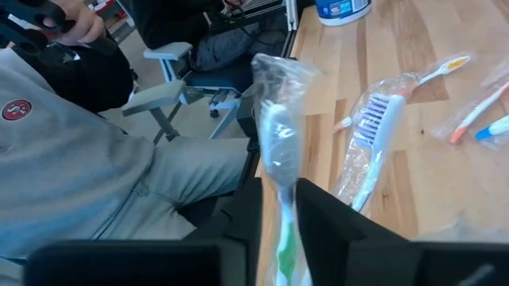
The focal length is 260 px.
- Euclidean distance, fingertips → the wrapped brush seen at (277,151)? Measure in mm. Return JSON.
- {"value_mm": 18}
